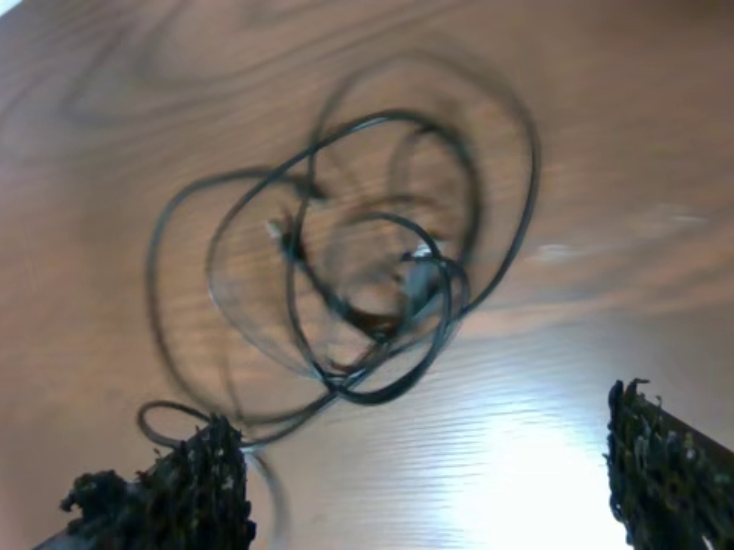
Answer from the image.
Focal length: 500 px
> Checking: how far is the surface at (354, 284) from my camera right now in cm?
33.0 centimeters.
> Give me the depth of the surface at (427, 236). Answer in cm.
30.3 centimeters.
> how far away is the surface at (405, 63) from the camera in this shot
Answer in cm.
29.7 centimeters.
